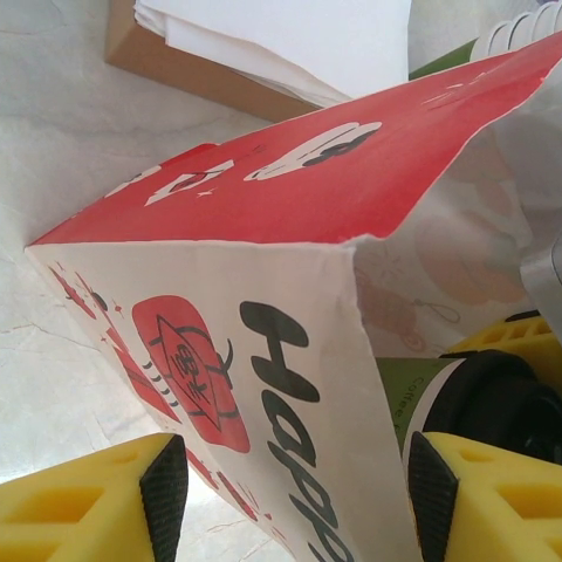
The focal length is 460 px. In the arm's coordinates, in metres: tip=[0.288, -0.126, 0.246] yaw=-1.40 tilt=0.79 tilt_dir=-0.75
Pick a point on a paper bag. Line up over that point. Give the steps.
Paper bag: at (242, 278)
Where the gripper would land: (56, 340)
Gap right in the picture ≈ -0.010 m (measured in the arm's xy plane; from this camera angle, the point appears right of the landing spot)
Gap up in the picture ≈ 0.036 m
Picture right, in the arm's axes = (cos(yaw), sin(yaw)) = (cos(-1.40), sin(-1.40)) = (0.170, -0.985)
Picture up, in the arm's axes = (-sin(yaw), cos(yaw)) = (0.985, 0.170)
Move = gap right × picture right + gap up × picture up = -0.010 × (0.170, -0.985) + 0.036 × (0.985, 0.170) = (0.034, 0.016) m
Target = tip + move = (0.288, -0.126) + (0.034, 0.016) = (0.322, -0.110) m
Distance to move = √(0.034² + 0.016²) = 0.038 m
Lined up before the move (within 0.02 m)? 0.038 ≥ 0.02, so no
